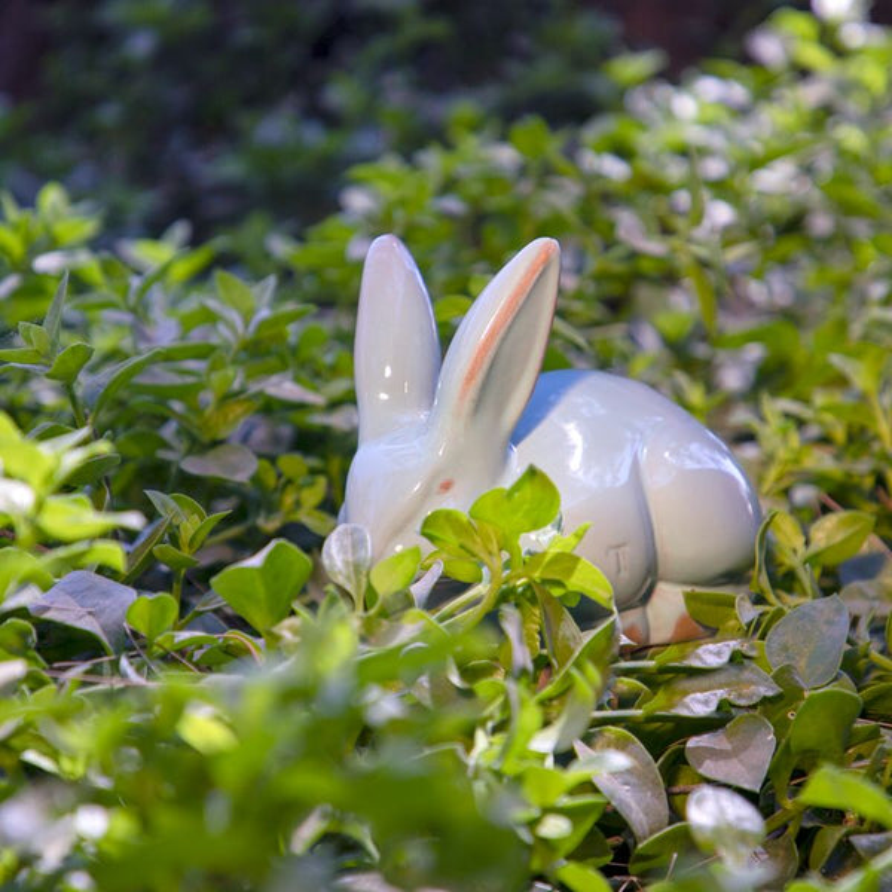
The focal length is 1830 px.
[request] What's the camera depth reading for the ceramic rabbit figurine seen at column 544, row 425?
[reply] 688 millimeters
[request] Estimate the actual length of the ceramic rabbit figurine seen at column 544, row 425.
[reply] 170 millimeters
